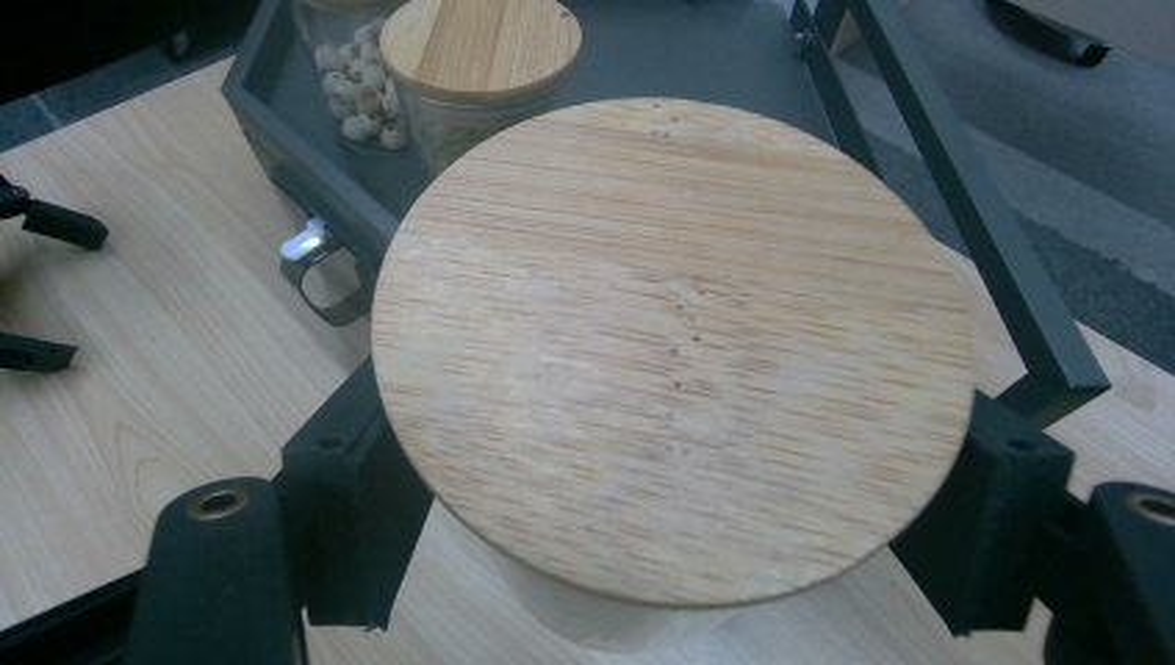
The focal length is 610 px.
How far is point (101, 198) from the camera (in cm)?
40.4
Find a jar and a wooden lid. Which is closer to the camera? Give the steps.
Jar: at (345, 67), depth ≈ 23.8 cm
Wooden lid: at (472, 48), depth ≈ 18.5 cm
Comparison: 18.5 < 23.8
Answer: wooden lid
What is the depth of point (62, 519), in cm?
28.6
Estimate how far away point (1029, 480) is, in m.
0.063
